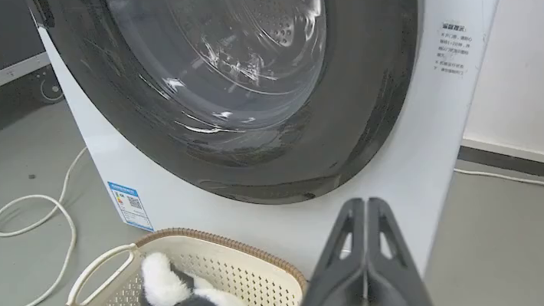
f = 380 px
How far off is point (11, 32) from point (270, 175)?
1: 1092 mm
2: 577 mm
3: 305 mm
4: 161 mm
-> 1
distance camera point (147, 201)
1: 749 mm
2: 400 mm
3: 1402 mm
-> 1
Using depth, how far is point (24, 100) from point (92, 103)?
1: 323 mm
2: 478 mm
3: 1052 mm
4: 709 mm
-> 3
